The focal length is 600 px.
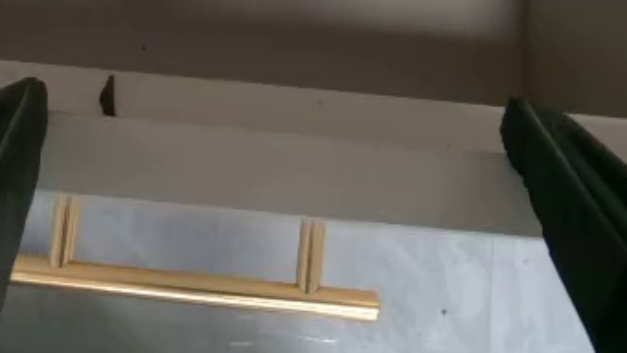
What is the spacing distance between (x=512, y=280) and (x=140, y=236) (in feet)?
1.314

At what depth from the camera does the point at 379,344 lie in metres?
0.666

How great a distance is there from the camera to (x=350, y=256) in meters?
0.665

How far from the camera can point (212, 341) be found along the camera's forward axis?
645 millimetres

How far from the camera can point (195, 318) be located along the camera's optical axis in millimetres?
648

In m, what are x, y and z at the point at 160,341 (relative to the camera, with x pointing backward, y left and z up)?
(-0.638, 0.163, -0.174)

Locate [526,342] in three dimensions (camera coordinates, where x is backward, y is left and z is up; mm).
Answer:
(-684, -221, -174)

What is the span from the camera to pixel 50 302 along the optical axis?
62.7 cm

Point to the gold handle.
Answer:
(193, 285)

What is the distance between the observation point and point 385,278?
67.0cm

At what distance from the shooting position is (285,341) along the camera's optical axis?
65.4 centimetres

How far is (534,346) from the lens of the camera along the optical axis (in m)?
0.685
